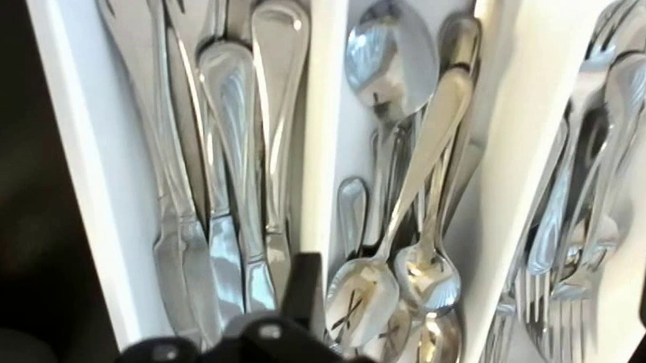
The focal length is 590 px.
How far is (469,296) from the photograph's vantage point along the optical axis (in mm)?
306

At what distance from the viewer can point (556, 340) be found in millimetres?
359

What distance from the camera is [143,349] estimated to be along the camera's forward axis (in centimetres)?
10.8

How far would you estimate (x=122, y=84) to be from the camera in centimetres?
24.8

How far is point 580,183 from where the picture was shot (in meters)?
0.29

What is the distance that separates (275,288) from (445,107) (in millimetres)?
131

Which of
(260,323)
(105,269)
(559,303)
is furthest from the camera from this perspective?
(559,303)

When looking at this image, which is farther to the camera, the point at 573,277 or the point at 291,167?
the point at 573,277

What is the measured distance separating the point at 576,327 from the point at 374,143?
185mm

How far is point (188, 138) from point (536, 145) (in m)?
0.15

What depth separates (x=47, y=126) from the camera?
0.28m

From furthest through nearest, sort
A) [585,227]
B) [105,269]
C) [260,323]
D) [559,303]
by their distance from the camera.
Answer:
1. [559,303]
2. [585,227]
3. [105,269]
4. [260,323]

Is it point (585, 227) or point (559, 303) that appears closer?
point (585, 227)

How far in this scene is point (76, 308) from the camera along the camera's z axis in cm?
34.4

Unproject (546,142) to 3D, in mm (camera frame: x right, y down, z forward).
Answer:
(93, -16, 241)

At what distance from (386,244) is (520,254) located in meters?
0.08

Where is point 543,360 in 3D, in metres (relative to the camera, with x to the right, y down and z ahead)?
(0.143, 0.116, 0.366)

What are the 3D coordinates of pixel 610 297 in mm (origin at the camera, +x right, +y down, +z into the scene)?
(166, 67, 326)

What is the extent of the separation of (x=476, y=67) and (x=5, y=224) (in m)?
0.24

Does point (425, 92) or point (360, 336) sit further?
point (360, 336)

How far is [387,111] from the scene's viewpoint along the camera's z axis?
0.875ft

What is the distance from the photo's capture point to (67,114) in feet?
0.71

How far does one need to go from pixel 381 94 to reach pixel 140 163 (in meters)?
0.11
